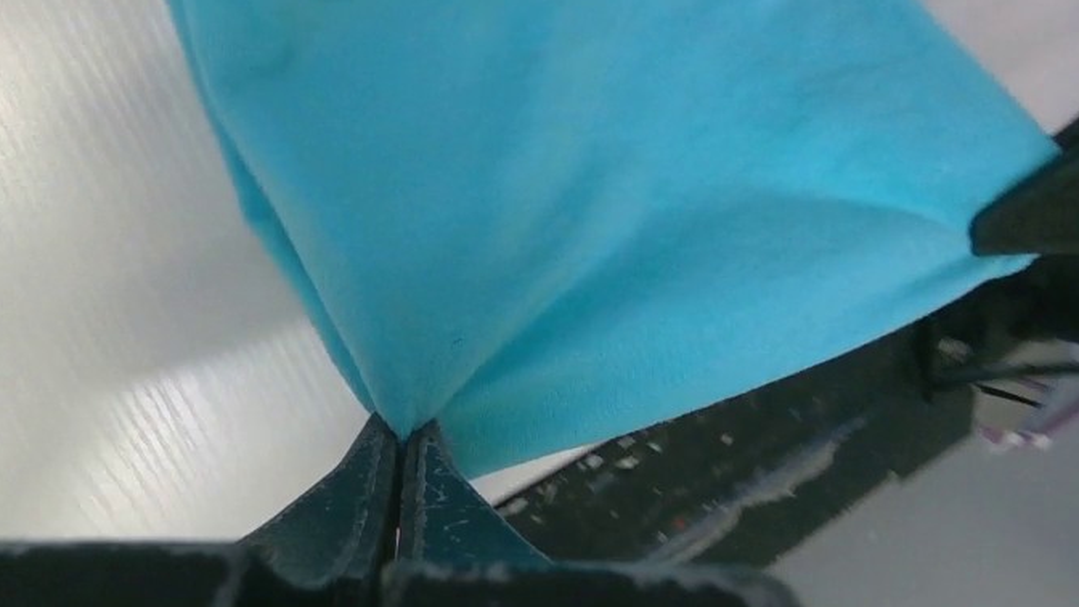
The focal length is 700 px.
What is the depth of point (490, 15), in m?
0.20
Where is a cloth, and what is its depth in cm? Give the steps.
Position in the image: (617, 172)
Edge pixels: (246, 215), (972, 215)
Apparent size = 972 − 246 = 726 px
Actual size ≈ 20.3 cm
Depth = focal length × actual size / apparent size = 700 × 20.3 / 726 = 19.6 cm
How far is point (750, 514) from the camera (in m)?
0.33
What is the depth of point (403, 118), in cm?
18.9
